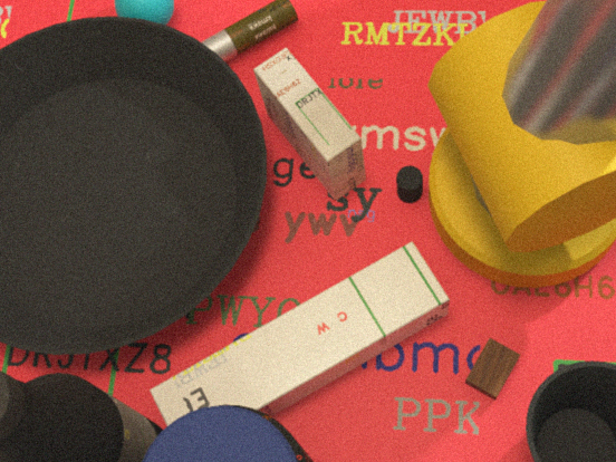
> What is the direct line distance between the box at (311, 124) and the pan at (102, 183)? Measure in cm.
16.6 cm.
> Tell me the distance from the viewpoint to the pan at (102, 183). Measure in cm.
68.1 cm.
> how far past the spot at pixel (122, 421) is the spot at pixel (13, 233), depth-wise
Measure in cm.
16.7 cm.
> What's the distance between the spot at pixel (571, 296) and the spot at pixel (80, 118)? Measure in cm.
36.2 cm.
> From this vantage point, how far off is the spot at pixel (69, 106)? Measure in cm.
70.4 cm.
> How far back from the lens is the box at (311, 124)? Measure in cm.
60.9 cm.
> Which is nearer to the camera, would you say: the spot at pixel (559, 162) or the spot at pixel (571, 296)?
The spot at pixel (559, 162).
